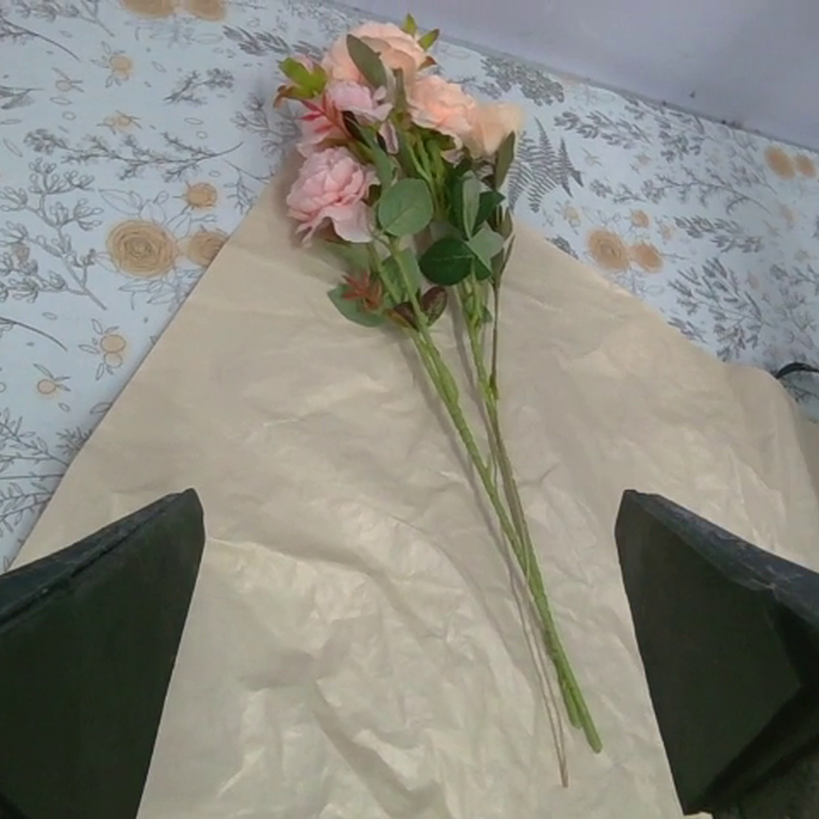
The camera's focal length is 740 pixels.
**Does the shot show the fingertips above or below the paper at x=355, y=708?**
Above

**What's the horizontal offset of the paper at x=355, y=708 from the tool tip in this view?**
1.3 in to the left

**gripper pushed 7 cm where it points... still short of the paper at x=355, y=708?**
No

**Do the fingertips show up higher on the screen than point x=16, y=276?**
No

